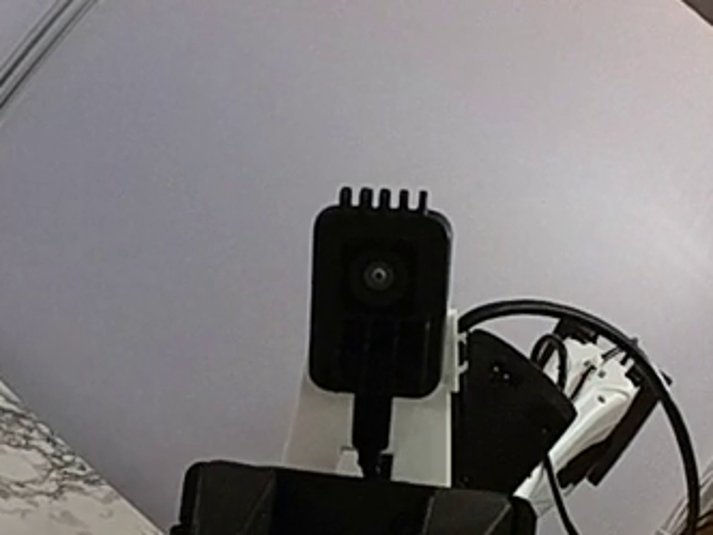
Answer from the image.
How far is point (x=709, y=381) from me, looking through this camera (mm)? Its depth is about 811 mm.
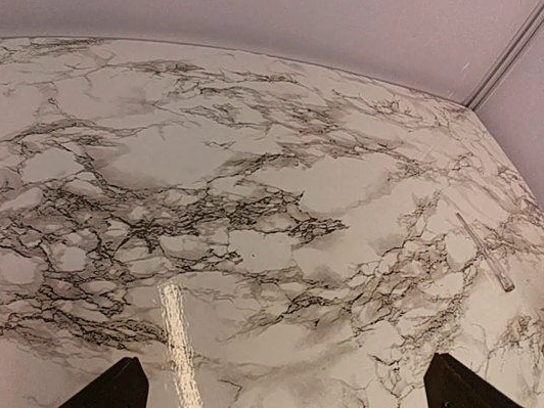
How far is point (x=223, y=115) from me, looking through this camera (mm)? Its depth is about 386 mm.
